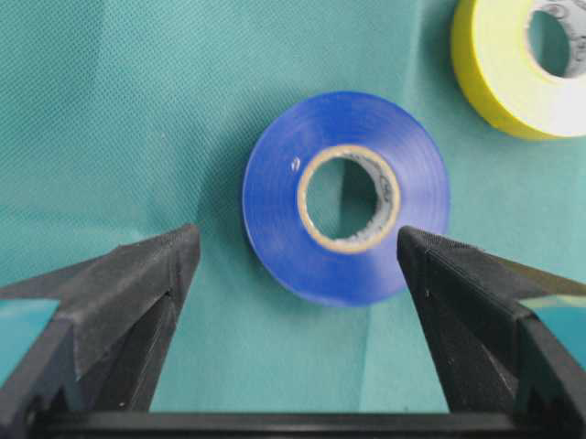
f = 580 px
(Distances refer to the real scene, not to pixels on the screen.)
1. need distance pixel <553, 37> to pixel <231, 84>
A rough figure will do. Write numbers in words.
Thirteen centimetres.
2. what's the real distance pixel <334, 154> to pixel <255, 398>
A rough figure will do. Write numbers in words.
Nine centimetres.
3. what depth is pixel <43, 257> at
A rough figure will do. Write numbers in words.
Twenty centimetres.
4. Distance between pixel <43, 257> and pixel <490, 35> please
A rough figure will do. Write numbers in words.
Eighteen centimetres.
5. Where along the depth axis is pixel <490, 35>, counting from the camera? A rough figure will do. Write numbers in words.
Twenty-one centimetres.
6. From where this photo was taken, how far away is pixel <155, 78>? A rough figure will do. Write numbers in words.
Twenty-one centimetres.
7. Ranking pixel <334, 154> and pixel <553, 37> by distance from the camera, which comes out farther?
Pixel <553, 37>.
